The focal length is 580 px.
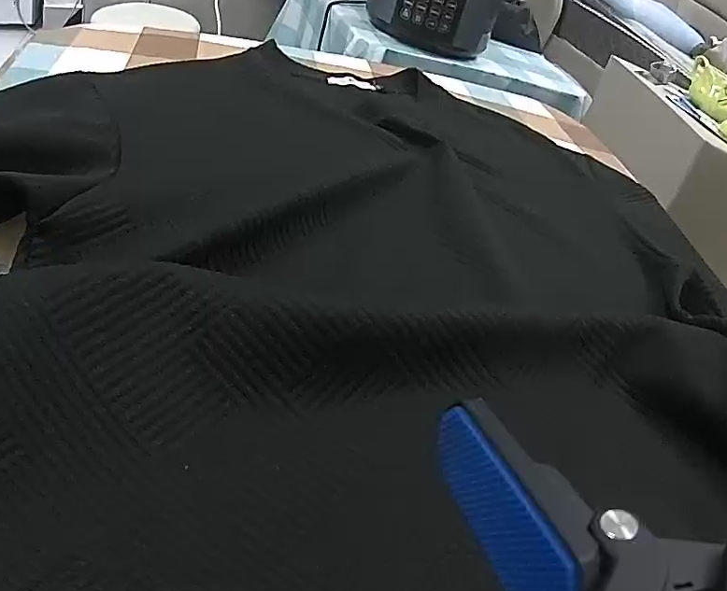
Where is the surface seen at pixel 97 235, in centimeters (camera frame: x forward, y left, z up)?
(36.9, 18.3, 4.1)

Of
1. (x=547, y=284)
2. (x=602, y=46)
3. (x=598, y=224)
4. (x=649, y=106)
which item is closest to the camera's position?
(x=547, y=284)

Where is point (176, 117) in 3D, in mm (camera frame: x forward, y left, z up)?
(513, 175, 172)

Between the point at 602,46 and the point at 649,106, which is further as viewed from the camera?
the point at 602,46

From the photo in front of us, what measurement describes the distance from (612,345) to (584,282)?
108mm

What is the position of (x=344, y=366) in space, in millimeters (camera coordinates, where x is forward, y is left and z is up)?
(346, 11, -42)

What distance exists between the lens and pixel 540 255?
558 mm

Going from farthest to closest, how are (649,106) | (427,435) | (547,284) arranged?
(649,106)
(547,284)
(427,435)

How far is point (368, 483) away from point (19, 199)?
0.298 m

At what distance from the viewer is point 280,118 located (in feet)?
1.911

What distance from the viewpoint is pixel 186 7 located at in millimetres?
1735

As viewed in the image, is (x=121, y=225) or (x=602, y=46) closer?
(x=121, y=225)

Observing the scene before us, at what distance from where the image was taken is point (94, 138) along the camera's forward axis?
0.437 m

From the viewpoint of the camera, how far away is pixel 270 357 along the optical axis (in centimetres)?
32.1

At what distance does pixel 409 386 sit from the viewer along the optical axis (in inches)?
14.53

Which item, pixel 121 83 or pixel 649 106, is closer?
pixel 121 83

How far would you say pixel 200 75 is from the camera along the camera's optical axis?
1.990 ft

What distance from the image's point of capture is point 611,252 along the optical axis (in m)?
0.636

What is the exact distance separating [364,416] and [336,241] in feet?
0.547

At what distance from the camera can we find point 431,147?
64.6 cm

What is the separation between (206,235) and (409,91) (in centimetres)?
51.4

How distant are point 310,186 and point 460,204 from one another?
0.512 ft

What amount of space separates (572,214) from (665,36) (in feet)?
10.592
